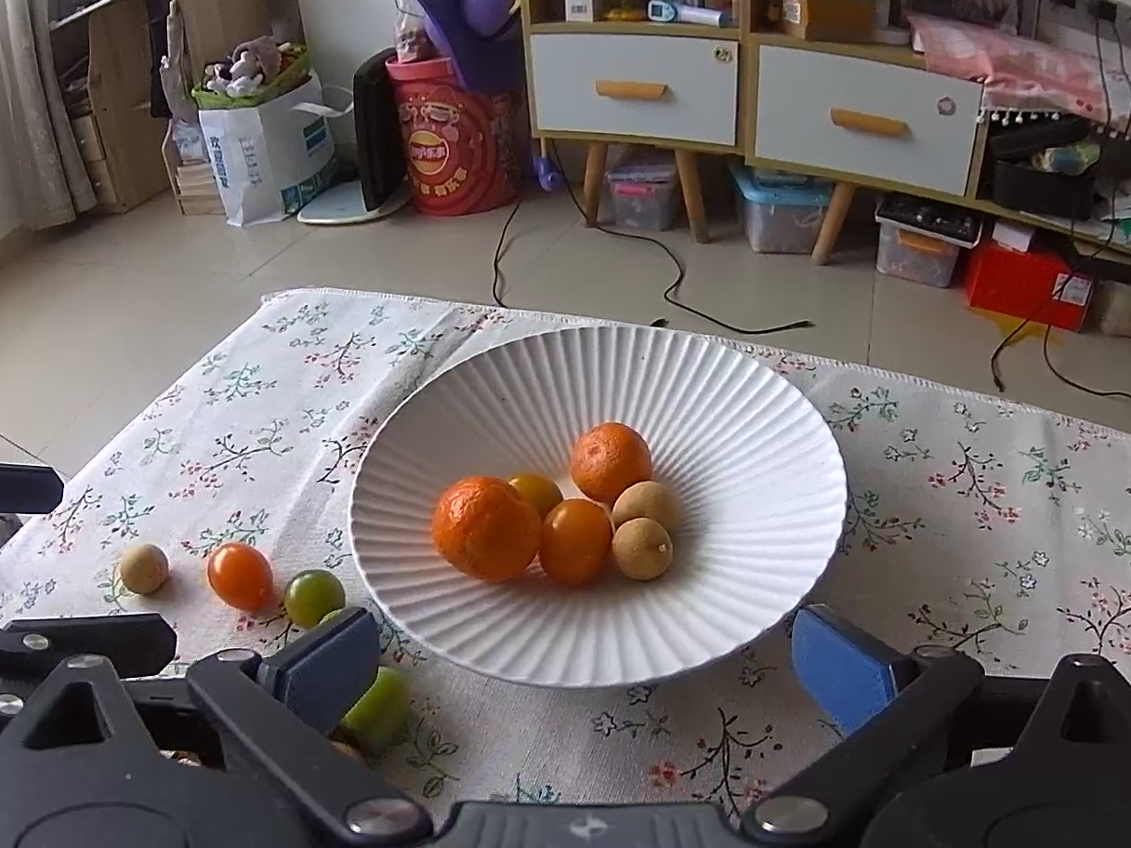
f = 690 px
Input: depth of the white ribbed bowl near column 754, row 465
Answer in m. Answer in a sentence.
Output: In camera coordinates, the white ribbed bowl near column 754, row 465 has a depth of 0.307 metres.
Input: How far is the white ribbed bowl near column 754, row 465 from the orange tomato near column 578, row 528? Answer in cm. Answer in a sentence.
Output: The vector from the white ribbed bowl near column 754, row 465 to the orange tomato near column 578, row 528 has a length of 8.8 centimetres.
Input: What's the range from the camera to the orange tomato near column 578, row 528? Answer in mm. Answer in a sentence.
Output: Seen from the camera, the orange tomato near column 578, row 528 lies at a depth of 276 millimetres.
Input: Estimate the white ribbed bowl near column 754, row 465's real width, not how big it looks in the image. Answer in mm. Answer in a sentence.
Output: In reality, the white ribbed bowl near column 754, row 465 is 205 millimetres wide.
